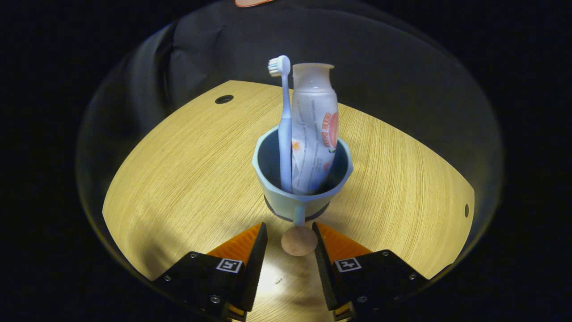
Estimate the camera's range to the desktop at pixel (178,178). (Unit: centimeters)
Depth: 24.0 centimeters.

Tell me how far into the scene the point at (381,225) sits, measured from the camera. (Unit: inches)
Its depth is about 7.5 inches.

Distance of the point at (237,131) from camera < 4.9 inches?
no

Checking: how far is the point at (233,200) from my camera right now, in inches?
8.7 inches.

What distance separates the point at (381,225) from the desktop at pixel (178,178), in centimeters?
That's roughly 40.8 centimeters.

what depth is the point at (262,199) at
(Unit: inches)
The camera is 8.8 inches from the point at (262,199).

